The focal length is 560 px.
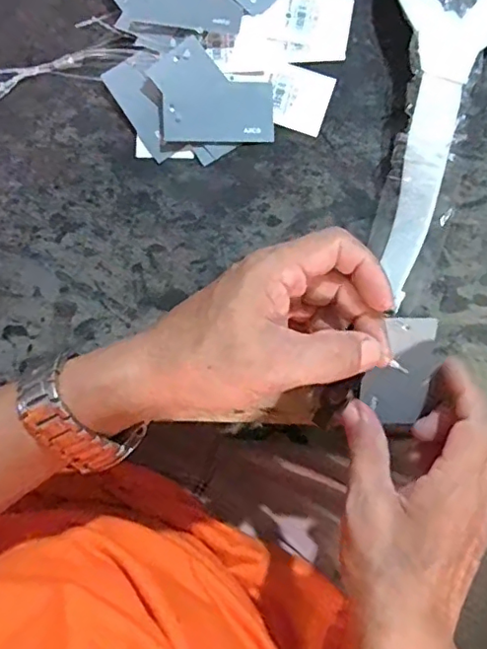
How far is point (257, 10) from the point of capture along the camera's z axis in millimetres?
362

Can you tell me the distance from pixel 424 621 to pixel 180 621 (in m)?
0.134

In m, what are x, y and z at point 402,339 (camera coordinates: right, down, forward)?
(0.093, 0.008, 0.325)

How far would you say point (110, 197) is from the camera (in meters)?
0.365

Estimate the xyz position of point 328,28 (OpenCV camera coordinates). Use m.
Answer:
(0.058, -0.204, 0.365)

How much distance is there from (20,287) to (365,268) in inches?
8.61

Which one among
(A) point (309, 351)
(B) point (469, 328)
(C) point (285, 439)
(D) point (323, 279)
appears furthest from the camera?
(C) point (285, 439)

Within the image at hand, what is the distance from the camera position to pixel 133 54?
363mm

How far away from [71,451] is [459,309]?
0.240m

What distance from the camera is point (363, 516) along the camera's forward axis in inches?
11.70

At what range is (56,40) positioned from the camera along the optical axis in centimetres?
37.5

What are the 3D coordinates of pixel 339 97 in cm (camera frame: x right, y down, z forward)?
(6.5, -15.3, 36.2)

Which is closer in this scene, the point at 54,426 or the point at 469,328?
the point at 54,426

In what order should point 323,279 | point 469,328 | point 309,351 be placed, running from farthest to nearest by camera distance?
1. point 469,328
2. point 323,279
3. point 309,351

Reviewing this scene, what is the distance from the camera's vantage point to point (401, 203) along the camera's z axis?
340 mm

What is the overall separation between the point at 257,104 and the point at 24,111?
158mm

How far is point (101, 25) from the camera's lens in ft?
1.223

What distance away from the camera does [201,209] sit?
361 millimetres

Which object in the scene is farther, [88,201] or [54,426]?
[88,201]

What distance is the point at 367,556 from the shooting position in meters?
0.290

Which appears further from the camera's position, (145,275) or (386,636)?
(145,275)

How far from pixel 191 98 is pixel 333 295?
0.168 meters

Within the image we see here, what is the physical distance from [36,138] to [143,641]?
307 millimetres
